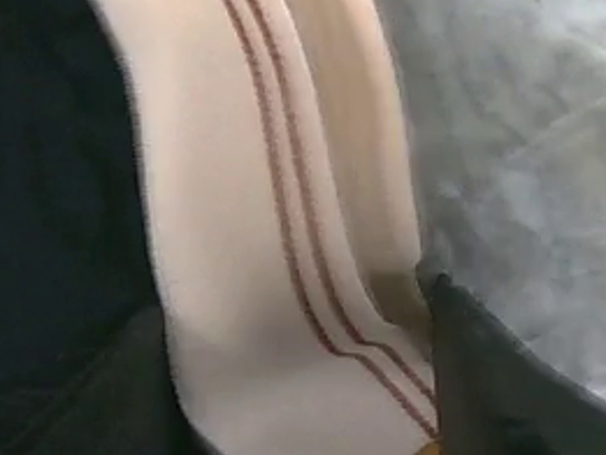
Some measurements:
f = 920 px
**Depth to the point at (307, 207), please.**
Around 126 millimeters

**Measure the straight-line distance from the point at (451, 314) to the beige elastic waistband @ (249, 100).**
Around 41 millimeters

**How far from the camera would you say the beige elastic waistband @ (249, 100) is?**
Around 122 millimeters

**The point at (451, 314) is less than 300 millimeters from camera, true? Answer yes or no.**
Yes

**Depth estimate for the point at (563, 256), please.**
Around 147 millimeters

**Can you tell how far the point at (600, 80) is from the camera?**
Around 137 millimeters

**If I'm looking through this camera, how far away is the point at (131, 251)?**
Around 143 millimeters

